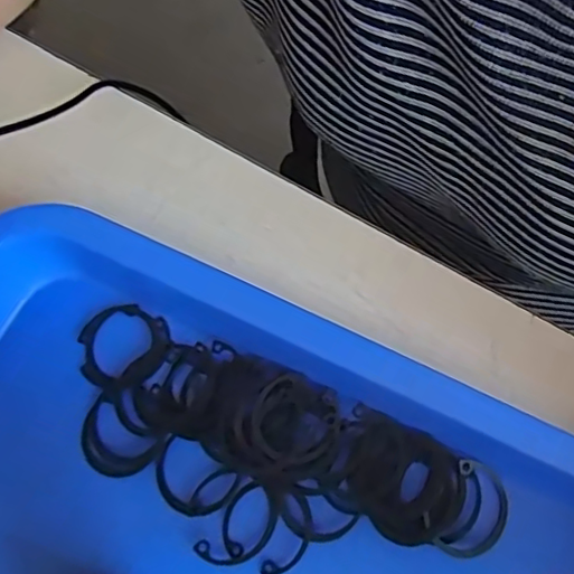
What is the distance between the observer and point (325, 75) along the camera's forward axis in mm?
267

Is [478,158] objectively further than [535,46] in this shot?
Yes

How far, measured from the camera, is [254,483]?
0.29 metres

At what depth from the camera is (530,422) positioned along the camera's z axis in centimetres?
27.0

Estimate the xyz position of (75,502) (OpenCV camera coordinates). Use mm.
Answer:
(-84, 88, 305)

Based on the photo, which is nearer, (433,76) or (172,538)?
(433,76)

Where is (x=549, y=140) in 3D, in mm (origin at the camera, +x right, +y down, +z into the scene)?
(91, -51, 207)

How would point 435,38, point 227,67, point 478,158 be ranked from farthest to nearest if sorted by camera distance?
point 227,67, point 478,158, point 435,38

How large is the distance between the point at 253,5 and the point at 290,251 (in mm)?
117

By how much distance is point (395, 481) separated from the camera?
0.27m

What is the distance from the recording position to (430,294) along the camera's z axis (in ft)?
0.99

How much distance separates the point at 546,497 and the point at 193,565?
144 mm

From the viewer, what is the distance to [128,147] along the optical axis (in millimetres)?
342

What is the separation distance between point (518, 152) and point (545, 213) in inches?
1.13

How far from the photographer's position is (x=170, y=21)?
1.08 m

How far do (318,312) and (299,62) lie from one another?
11.5cm

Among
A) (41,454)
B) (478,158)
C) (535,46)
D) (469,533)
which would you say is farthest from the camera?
(41,454)

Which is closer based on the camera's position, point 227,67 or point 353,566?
point 353,566

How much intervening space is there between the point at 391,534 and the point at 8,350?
18.7 centimetres

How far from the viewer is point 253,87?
121.1 centimetres

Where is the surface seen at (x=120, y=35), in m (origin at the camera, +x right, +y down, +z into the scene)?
(-0.257, -0.401, 1.040)

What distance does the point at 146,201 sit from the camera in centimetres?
33.3
